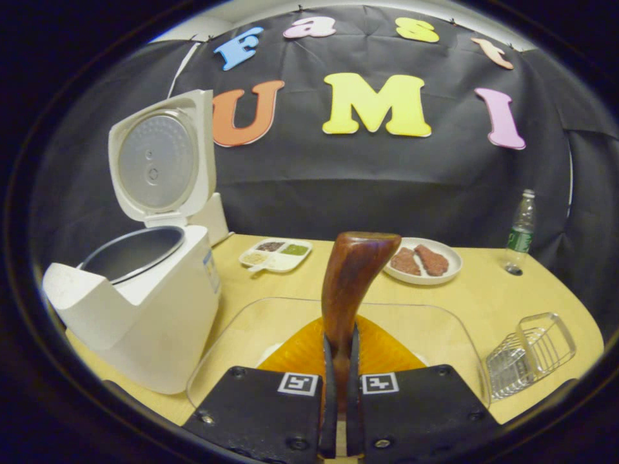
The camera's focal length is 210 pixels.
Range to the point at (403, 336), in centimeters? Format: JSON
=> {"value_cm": 22.7}
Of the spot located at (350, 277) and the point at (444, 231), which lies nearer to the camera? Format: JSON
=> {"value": "spot located at (350, 277)"}
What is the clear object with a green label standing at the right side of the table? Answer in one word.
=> Bottle
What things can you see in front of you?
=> I can see a white appliance with a lid, a divided dish, a plate of meat, a bottle, a wire rack, a brown handle between my gripper's fingers, and colourful letters on a black backdrop.
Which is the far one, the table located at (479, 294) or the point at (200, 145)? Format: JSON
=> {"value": "table located at (479, 294)"}
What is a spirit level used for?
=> A spirit level is used to check whether a surface is perfectly horizontal or vertical.
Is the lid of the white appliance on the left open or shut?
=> It is open.
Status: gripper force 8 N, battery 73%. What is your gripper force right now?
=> My gripper force is 8 N.
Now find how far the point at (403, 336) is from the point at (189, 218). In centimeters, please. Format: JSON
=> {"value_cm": 36.7}
